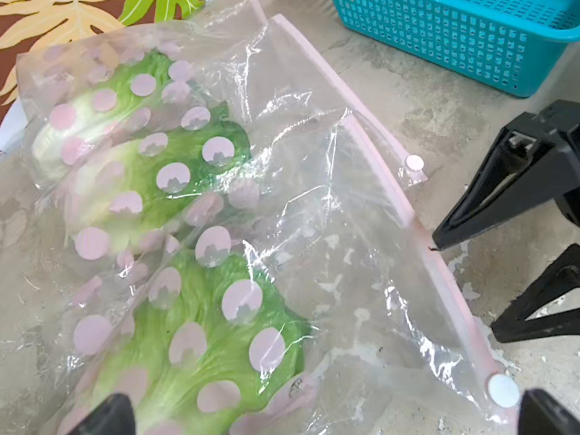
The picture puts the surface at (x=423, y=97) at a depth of 475 millimetres.
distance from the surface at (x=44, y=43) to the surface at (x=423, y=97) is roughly 502 millimetres
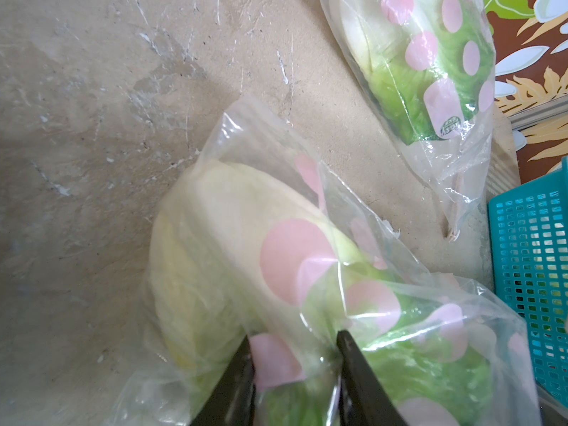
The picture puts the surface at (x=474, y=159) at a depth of 250 millimetres.
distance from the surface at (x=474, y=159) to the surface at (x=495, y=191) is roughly 267 millimetres
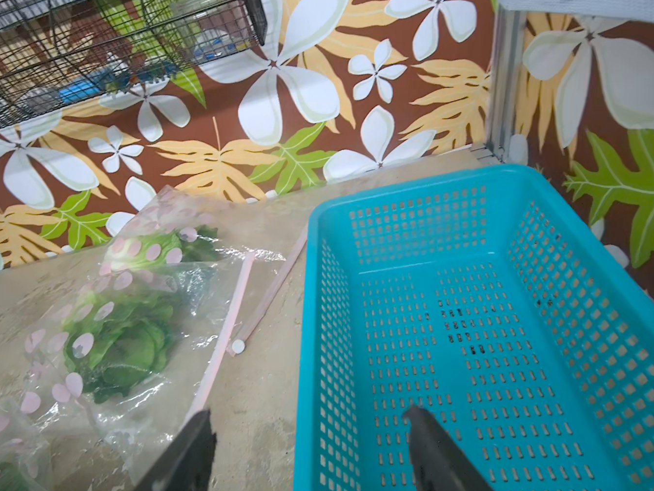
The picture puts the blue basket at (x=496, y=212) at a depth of 414 millimetres.
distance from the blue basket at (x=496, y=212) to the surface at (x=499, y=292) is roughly 90 millimetres
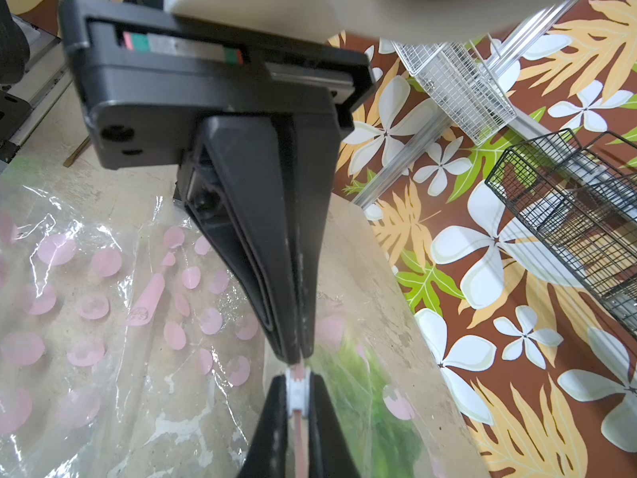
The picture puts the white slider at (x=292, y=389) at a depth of 91 millimetres.
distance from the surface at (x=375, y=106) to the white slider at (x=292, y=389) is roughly 691 millimetres
